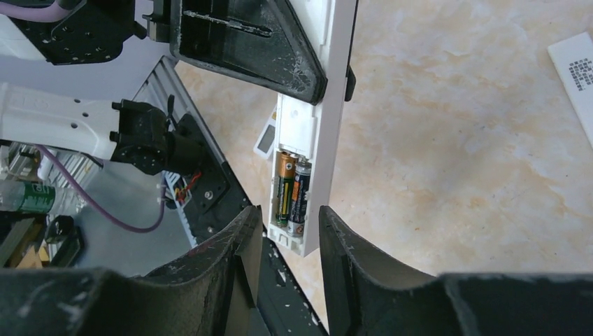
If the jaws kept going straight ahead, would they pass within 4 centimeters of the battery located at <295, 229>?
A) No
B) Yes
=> B
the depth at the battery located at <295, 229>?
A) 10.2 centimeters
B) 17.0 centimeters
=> B
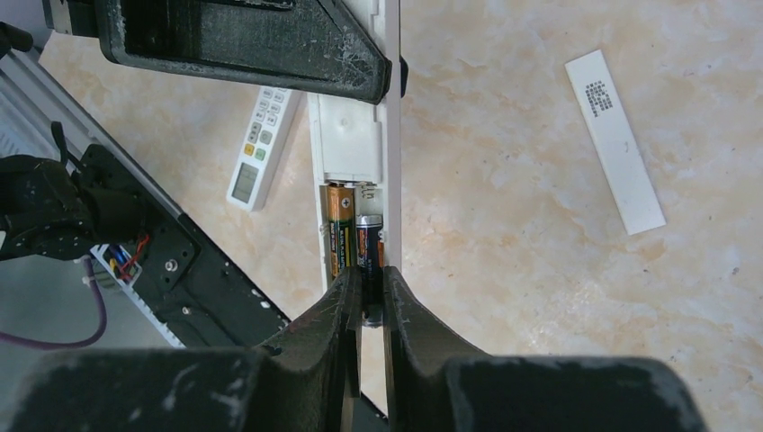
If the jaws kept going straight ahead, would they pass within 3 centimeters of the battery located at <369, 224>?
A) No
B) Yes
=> B
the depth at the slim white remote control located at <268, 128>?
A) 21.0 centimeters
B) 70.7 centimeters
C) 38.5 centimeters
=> C
